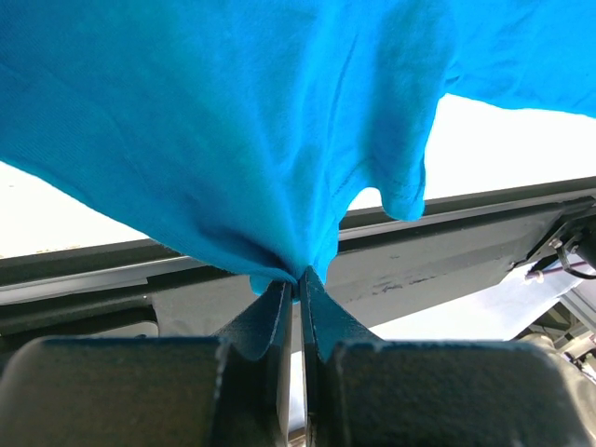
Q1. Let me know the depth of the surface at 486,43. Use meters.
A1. Around 0.16 m.

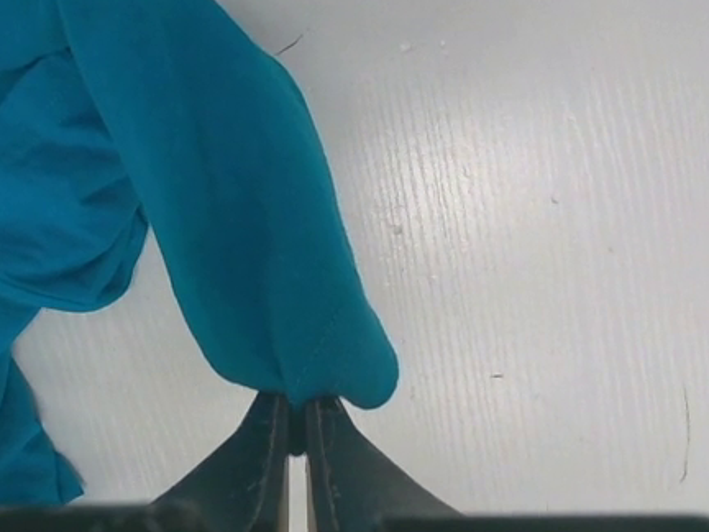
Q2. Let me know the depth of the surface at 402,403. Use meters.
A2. Around 0.30 m.

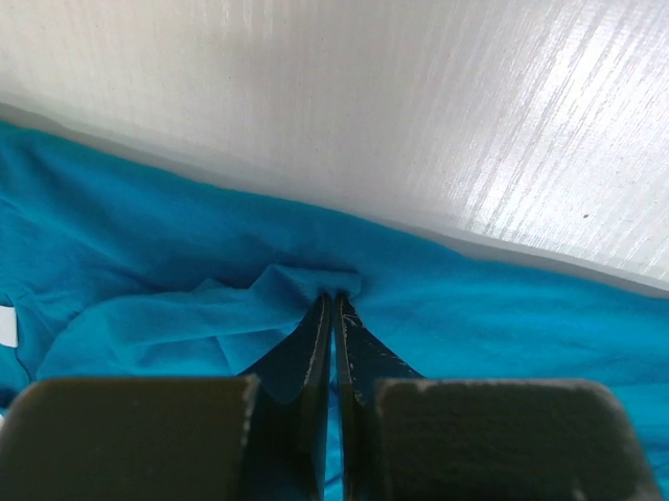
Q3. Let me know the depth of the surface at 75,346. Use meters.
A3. Around 0.18 m.

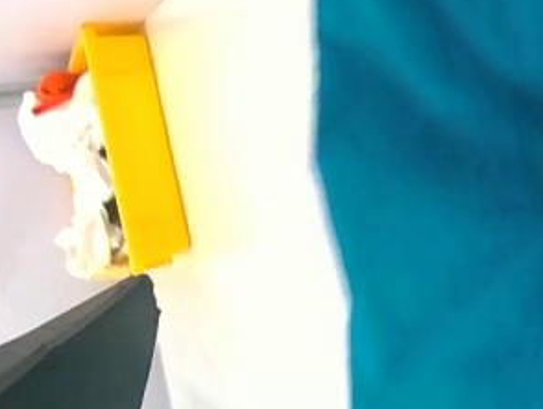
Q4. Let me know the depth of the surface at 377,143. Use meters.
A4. Around 0.20 m.

